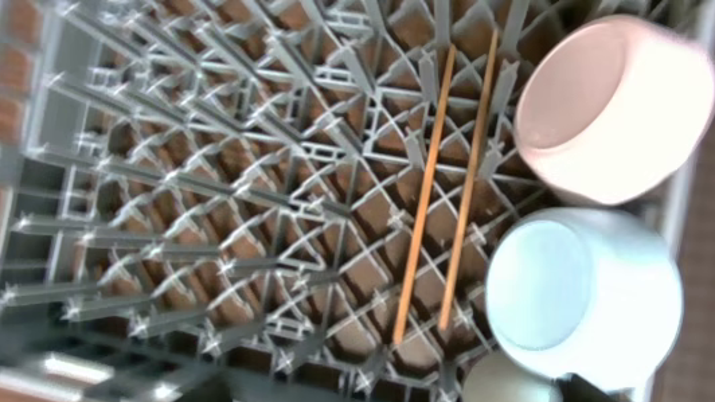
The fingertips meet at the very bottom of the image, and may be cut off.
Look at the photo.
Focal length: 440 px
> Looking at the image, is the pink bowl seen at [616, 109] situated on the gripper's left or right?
right
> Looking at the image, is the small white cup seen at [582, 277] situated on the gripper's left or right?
right
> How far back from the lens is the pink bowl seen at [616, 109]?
approx. 23.4cm
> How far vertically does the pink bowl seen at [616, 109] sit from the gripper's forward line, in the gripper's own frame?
3.4cm up
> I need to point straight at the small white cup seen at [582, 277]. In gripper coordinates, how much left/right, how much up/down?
10.6cm right / 5.1cm down
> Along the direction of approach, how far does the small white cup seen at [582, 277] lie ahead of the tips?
approx. 13.7cm
